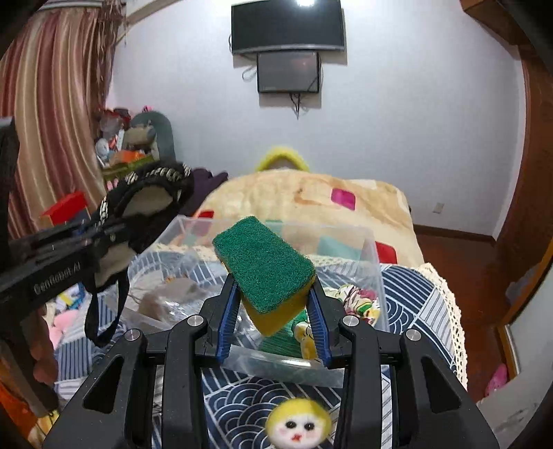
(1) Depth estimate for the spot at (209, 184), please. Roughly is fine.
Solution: 0.69 meters.
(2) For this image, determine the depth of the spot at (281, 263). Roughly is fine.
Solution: 0.10 meters.
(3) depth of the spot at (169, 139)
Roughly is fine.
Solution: 1.23 meters.
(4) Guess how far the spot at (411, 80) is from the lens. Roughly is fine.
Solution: 0.78 meters.
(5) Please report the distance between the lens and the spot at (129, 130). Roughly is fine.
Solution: 1.14 meters.
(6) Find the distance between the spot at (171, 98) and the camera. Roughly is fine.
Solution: 1.13 meters.
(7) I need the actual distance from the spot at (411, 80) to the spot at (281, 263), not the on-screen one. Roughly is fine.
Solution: 1.35 meters.
